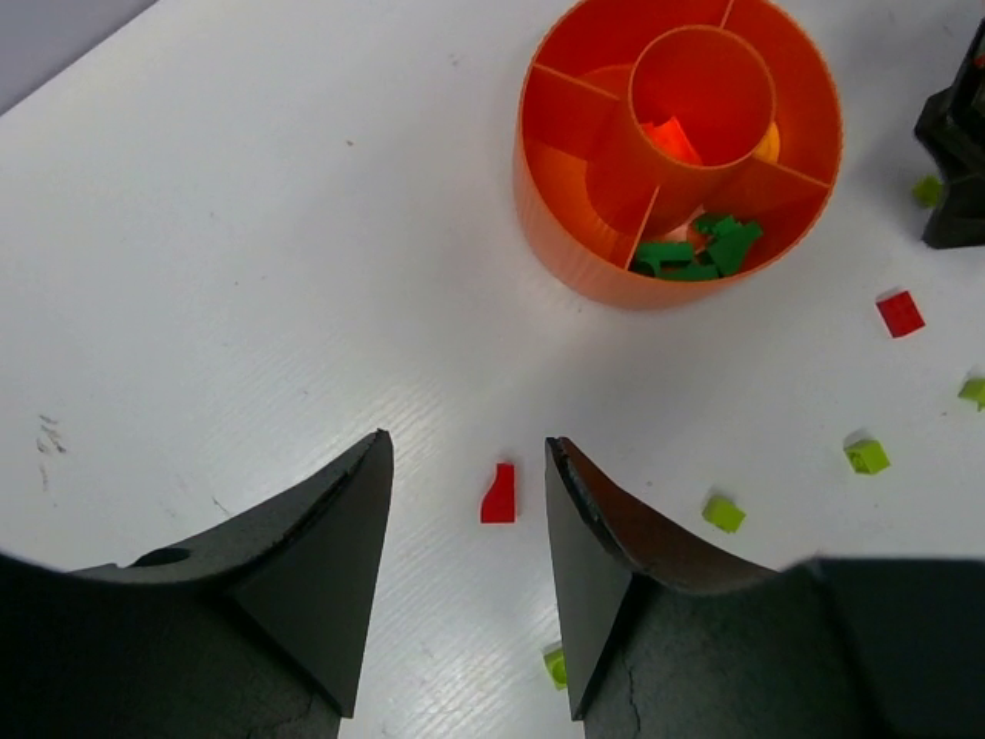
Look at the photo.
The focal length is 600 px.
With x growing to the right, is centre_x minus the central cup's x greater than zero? no
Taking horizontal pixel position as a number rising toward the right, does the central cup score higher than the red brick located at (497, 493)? yes
